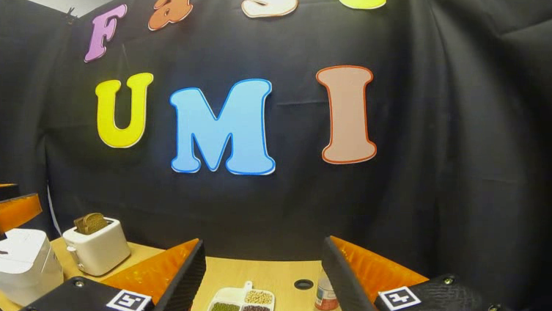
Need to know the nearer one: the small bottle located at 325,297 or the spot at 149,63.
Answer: small bottle located at 325,297
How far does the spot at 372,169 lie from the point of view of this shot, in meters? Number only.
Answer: 0.615
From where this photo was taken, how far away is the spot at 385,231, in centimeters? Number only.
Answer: 62.0
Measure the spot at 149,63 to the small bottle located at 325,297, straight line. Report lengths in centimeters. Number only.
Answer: 96.0
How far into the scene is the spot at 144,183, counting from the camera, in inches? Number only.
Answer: 28.9
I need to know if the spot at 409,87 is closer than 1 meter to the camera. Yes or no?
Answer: yes
